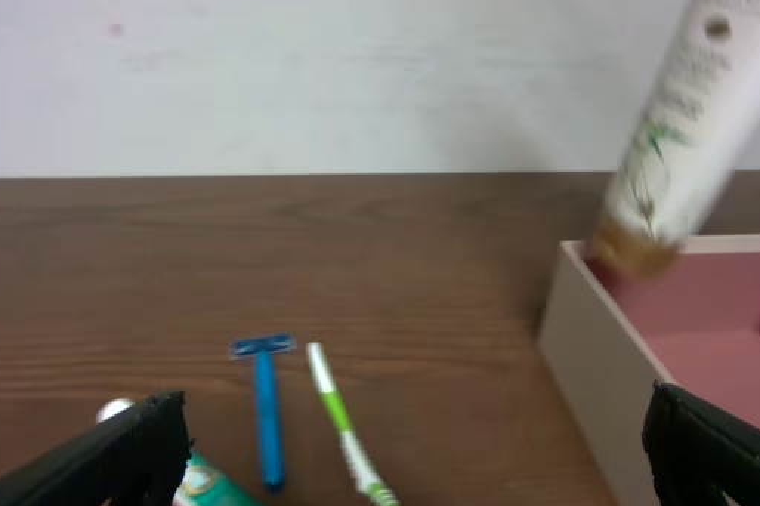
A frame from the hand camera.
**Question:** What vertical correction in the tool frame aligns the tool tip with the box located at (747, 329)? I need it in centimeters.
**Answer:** Down by 15.8 centimeters

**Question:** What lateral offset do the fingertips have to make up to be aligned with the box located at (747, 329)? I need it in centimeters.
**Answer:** Right by 27.3 centimeters

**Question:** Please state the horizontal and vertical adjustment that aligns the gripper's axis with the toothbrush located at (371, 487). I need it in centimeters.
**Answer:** Left by 1.8 centimeters; down by 15.0 centimeters

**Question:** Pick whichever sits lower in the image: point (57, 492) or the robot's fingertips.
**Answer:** Point (57, 492)

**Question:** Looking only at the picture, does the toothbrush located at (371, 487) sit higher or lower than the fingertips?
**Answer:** Lower

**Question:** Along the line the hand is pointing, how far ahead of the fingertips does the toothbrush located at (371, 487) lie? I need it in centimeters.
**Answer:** 9.6 centimeters

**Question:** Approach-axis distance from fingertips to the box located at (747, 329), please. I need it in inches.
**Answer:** 9.6 inches

